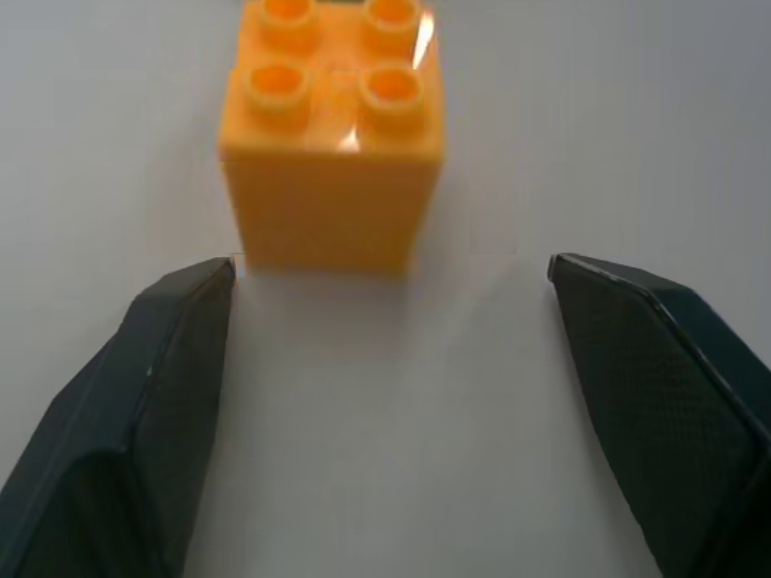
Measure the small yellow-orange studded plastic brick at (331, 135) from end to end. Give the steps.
True size: about 4.4 cm
Endpoints: (327, 269), (335, 2)
Apparent size = sqrt((335 - 327)^2 + (269 - 2)^2) = 267 px
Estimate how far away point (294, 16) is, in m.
0.09
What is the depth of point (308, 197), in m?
0.08
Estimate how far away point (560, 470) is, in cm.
8.3
